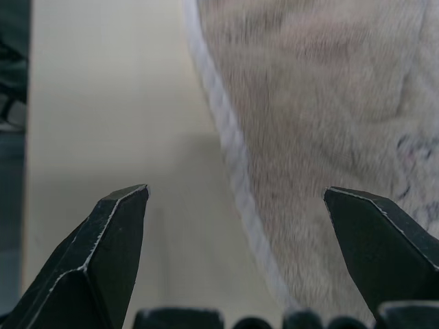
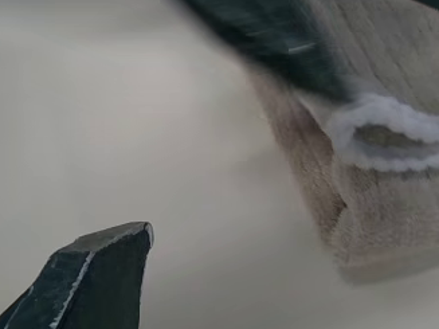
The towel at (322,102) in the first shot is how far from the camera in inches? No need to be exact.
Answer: 5 inches
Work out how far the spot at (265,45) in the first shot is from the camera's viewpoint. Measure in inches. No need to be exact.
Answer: 5 inches
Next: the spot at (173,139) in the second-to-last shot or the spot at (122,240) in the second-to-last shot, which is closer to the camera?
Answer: the spot at (122,240) in the second-to-last shot
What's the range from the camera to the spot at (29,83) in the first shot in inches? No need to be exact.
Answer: 5 inches
